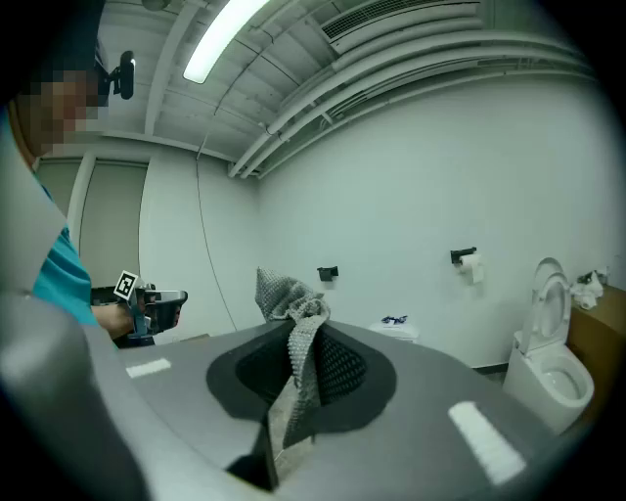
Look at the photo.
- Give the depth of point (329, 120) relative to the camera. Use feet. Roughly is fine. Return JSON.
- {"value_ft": 4}
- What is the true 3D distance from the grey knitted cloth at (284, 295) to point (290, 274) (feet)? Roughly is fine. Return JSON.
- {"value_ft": 6}
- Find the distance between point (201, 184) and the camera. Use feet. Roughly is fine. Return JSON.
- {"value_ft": 5}
